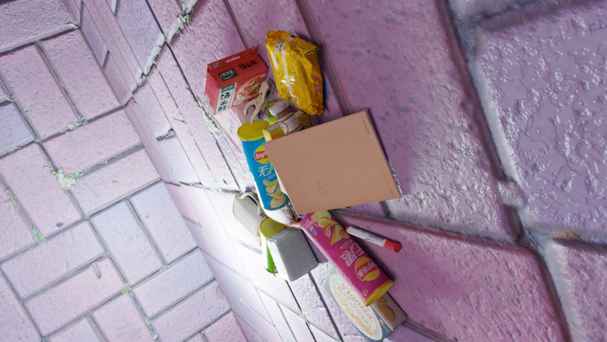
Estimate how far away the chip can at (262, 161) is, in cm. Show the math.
Opposite edges: (251, 123), (273, 210)
Physical size across the line of sight: about 19.9 cm
Apparent size = sqrt((273 - 251)^2 + (210 - 123)^2) = 90 px
Focal length: about 440 px
Distance from the camera = focal length * physical size / apparent size = 440 * 19.9 / 90 = 97.3 cm
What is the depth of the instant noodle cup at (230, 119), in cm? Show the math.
Opposite edges: (205, 93), (241, 152)
Physical size across the line of sight: about 16.3 cm
Apparent size = sqrt((241 - 205)^2 + (152 - 93)^2) = 69 px
Distance from the camera = focal length * physical size / apparent size = 440 * 16.3 / 69 = 103.9 cm
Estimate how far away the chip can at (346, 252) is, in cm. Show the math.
Opposite edges: (311, 212), (381, 296)
Physical size across the line of sight: about 21.8 cm
Apparent size = sqrt((381 - 311)^2 + (296 - 212)^2) = 109 px
Distance from the camera = focal length * physical size / apparent size = 440 * 21.8 / 109 = 88.0 cm
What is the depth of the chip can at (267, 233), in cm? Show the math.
Opposite edges: (273, 220), (266, 269)
Physical size across the line of sight: about 14.7 cm
Apparent size = sqrt((273 - 266)^2 + (269 - 220)^2) = 49 px
Distance from the camera = focal length * physical size / apparent size = 440 * 14.7 / 49 = 132.0 cm
